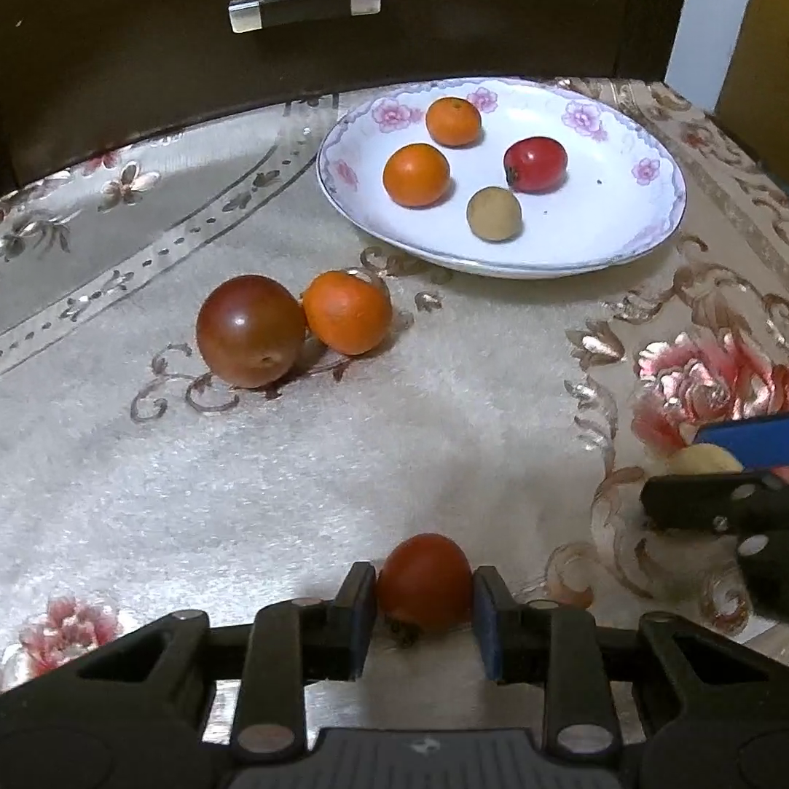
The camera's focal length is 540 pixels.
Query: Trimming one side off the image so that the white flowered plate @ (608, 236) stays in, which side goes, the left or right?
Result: left
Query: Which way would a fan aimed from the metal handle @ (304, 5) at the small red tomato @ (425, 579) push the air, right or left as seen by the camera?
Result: right
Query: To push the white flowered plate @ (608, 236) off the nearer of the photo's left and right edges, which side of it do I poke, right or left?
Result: left
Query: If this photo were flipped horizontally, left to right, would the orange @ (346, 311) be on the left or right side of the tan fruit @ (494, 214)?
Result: right
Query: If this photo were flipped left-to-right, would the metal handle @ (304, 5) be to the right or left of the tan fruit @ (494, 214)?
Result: right
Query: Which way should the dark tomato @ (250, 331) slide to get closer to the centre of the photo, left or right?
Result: right
